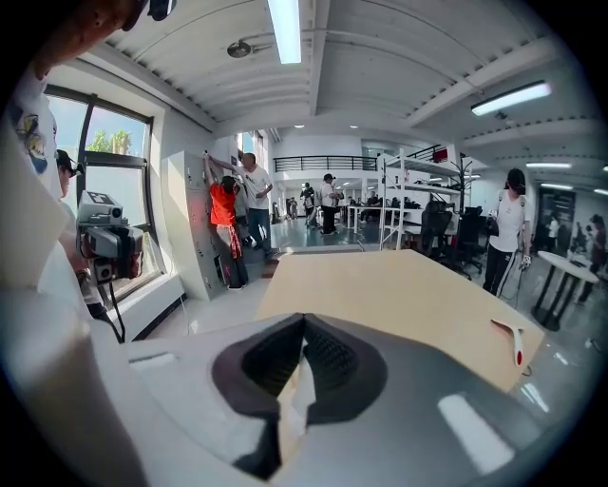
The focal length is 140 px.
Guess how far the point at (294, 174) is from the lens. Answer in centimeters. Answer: About 606.9 cm.
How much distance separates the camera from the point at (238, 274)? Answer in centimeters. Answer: Roughly 190.9 cm.
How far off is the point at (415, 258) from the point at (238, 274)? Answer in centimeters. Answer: Around 204.2 cm.
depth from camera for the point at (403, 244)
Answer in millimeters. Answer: Approximately 2279 mm.
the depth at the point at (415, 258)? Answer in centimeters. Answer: Somewhere near 82.6 cm.
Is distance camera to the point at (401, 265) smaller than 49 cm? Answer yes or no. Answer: no
